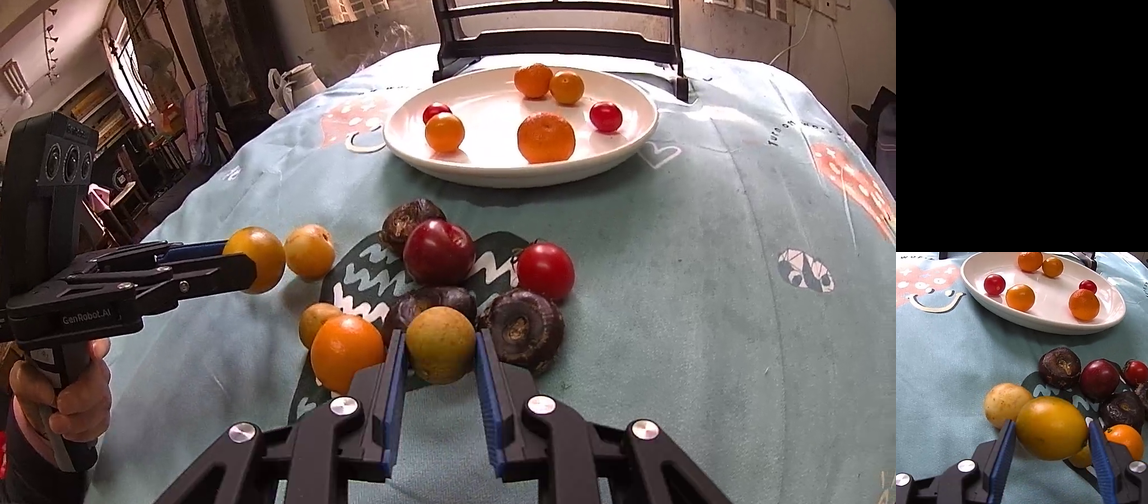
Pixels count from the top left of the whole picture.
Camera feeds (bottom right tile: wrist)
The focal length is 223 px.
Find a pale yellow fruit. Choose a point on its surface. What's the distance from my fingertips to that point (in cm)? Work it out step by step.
Where the fingertips would meet: pixel (1050, 425), depth ≈ 13.1 cm
Pale yellow fruit: pixel (1002, 404), depth ≈ 15.5 cm
Forward = object depth - fingertip depth = 15.5 - 13.1 = 2.4 cm
Right of the fingertips ≈ -3.5 cm
Down from the fingertips ≈ -0.8 cm
Straight-line distance = √(forward² + right² + down²) = √(2.4² + (-3.5)² + (-0.8)²) = 4.3 cm
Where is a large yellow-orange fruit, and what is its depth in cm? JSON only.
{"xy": [1047, 438], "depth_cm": 11.0}
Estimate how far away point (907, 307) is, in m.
0.226
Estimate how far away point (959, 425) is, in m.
0.161
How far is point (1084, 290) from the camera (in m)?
0.291
